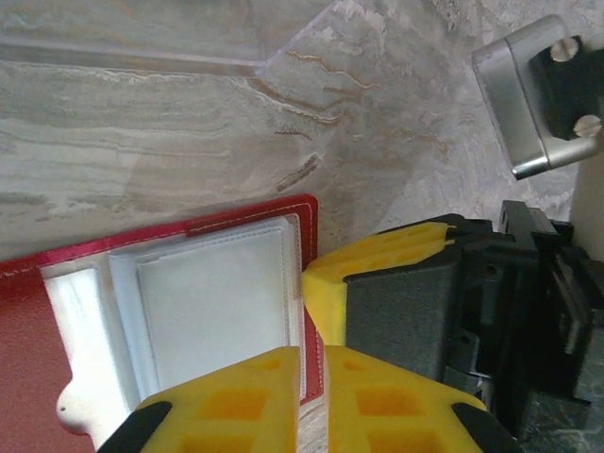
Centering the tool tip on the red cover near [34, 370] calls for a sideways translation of 8.4 centimeters left.
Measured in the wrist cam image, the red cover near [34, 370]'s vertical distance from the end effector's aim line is 1.6 centimeters down.
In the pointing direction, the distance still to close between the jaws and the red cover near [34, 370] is 1.2 centimeters.
